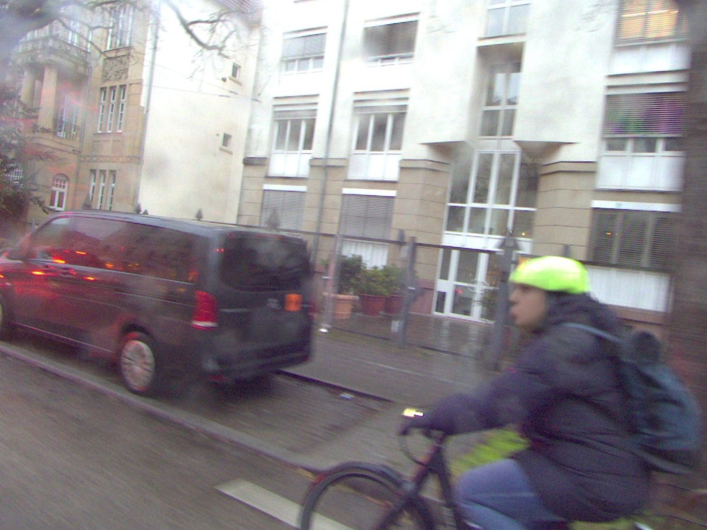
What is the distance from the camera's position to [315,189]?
18294mm

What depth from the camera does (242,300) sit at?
5.30 m

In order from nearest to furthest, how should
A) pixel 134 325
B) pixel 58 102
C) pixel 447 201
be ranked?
pixel 134 325 → pixel 447 201 → pixel 58 102

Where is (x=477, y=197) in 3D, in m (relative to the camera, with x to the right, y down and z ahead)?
(4.20, -2.20, 16.71)

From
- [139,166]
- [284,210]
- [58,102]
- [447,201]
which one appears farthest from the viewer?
[58,102]

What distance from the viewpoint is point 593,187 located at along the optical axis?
1301cm

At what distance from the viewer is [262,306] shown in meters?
5.59

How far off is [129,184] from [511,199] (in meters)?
18.2

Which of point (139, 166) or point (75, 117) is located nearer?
point (139, 166)

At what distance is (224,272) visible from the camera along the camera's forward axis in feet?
16.7

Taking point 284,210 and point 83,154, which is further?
point 83,154

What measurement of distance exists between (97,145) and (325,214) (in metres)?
15.0

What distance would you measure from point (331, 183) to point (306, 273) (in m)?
12.3

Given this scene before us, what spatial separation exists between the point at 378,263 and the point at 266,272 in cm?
1125

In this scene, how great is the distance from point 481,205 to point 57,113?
81.7ft

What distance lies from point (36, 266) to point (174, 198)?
2083 centimetres

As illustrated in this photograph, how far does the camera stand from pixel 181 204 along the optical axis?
26.9 meters

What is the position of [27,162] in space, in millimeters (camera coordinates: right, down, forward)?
(-15778, -4778, 25843)

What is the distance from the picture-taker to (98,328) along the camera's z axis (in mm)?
5862

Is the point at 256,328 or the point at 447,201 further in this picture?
the point at 447,201

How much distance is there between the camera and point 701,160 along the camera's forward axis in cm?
319

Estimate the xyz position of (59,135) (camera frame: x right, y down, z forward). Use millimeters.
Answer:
(-15939, -6766, 28826)

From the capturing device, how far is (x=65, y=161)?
26.5 meters
